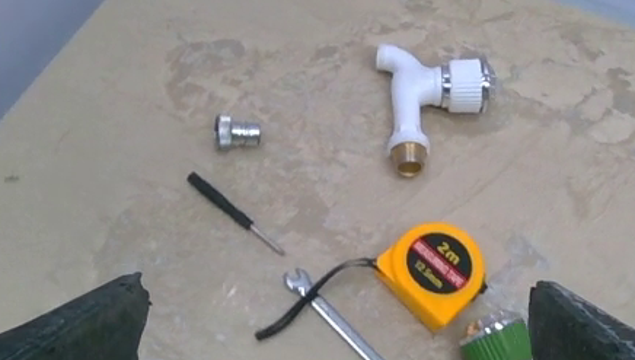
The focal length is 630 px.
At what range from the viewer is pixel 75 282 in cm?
37.2

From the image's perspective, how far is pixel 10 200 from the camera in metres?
0.397

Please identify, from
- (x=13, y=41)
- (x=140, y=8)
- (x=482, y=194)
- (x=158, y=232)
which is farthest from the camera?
(x=140, y=8)

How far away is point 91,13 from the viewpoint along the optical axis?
0.505 metres

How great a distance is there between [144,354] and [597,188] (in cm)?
31.4

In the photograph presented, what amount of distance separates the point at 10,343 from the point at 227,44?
39.1cm

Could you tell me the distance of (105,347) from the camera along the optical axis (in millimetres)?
123

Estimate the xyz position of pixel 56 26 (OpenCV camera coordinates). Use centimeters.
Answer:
(-19.1, -11.2, 47.8)

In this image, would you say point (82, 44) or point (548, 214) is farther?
point (82, 44)

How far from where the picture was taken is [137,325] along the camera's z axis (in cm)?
14.1

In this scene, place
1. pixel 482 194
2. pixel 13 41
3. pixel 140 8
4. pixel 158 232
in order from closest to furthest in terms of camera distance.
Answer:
pixel 158 232, pixel 482 194, pixel 13 41, pixel 140 8

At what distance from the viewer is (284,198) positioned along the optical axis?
0.408 metres

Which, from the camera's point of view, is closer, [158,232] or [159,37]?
[158,232]

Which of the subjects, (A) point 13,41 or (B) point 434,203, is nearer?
(B) point 434,203

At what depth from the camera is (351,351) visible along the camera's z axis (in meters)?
0.358

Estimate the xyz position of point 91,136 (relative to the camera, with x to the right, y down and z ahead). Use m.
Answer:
(-0.147, -0.029, 0.425)

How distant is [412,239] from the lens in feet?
1.229

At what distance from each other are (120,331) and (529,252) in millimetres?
321

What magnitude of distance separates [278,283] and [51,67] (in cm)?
22.6

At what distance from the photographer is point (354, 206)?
408 mm

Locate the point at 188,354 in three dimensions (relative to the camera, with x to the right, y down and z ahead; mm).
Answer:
(-71, 97, 353)

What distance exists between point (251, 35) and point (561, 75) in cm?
24.2

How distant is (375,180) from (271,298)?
0.107m
